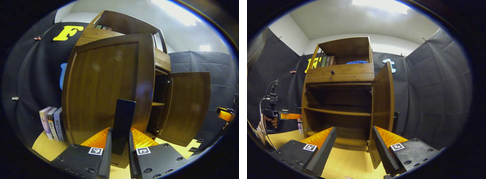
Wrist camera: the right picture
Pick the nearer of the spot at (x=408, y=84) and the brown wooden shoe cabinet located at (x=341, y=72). the brown wooden shoe cabinet located at (x=341, y=72)
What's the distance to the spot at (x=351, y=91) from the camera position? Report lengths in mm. 869 millimeters
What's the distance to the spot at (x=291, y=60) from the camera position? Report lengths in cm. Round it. 76 centimeters
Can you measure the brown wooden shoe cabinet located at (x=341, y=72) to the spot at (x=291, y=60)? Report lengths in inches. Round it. 44 inches
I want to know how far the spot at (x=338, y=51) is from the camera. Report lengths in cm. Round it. 86 centimeters
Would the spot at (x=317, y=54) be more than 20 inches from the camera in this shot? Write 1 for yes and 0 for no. 1
